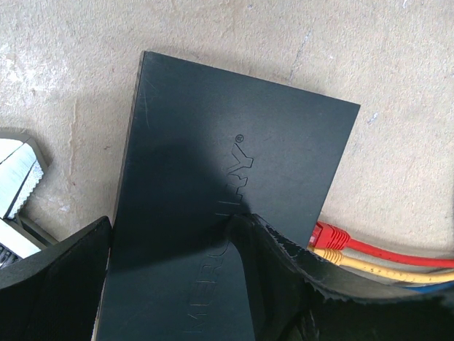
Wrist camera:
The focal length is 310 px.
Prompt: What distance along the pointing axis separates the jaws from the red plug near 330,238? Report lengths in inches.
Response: 0.3 inches

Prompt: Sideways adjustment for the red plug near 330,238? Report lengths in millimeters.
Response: 83 millimeters to the right

